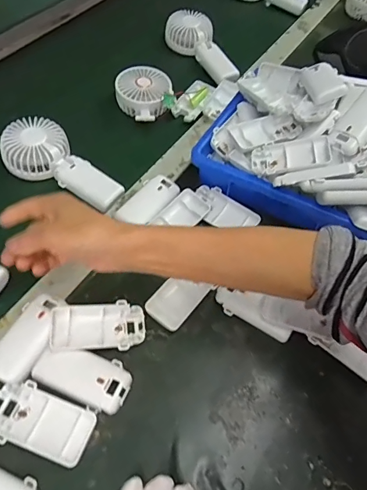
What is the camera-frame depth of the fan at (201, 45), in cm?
74.4
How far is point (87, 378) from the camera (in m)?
0.396
